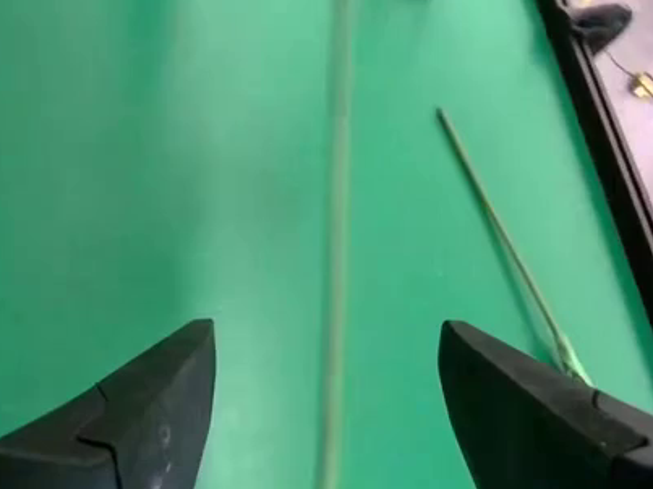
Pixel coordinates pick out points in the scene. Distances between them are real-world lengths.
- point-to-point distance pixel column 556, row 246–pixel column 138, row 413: 14.6 in
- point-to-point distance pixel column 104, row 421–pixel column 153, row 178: 9.5 in
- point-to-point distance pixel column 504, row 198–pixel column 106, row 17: 11.6 in
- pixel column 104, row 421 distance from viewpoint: 2.4 in
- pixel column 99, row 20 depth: 12.5 in
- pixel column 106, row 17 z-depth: 12.6 in
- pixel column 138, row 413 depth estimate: 2.5 in
